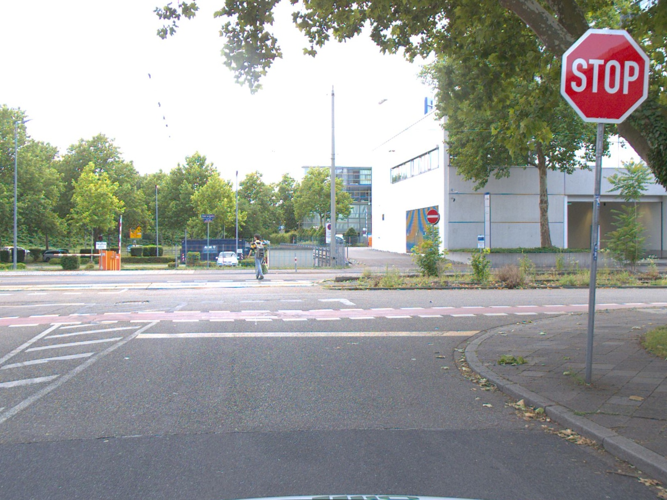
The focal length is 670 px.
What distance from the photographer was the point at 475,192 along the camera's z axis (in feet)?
151

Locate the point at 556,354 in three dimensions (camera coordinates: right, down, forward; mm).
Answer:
(2933, 1311, 8874)

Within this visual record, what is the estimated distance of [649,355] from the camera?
8271 millimetres

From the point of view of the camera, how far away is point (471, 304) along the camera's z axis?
53.3 feet

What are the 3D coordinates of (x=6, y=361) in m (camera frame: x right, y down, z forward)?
(-4.11, 1.34, 8.45)

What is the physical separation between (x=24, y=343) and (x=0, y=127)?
72684mm

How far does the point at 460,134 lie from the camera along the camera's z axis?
37.3 metres

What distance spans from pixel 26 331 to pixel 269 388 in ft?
21.1

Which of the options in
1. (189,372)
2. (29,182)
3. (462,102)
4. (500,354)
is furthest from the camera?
(29,182)

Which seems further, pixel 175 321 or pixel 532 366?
pixel 175 321

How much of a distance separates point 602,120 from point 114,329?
27.5 ft

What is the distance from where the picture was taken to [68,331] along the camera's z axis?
11.3m

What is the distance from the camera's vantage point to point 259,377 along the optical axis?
7.63 meters

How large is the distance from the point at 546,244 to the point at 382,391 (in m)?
36.0

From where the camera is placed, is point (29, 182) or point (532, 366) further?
point (29, 182)

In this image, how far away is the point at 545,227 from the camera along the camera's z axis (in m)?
40.9

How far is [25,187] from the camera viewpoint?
261 ft

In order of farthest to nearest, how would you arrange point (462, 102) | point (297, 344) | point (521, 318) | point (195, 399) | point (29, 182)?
point (29, 182), point (521, 318), point (462, 102), point (297, 344), point (195, 399)

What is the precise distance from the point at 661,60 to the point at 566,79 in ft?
2.91

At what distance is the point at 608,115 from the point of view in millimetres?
6828

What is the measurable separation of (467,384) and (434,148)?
41036 millimetres

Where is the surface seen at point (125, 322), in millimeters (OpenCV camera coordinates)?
(-3912, 1293, 12622)

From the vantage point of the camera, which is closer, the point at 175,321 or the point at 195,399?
the point at 195,399
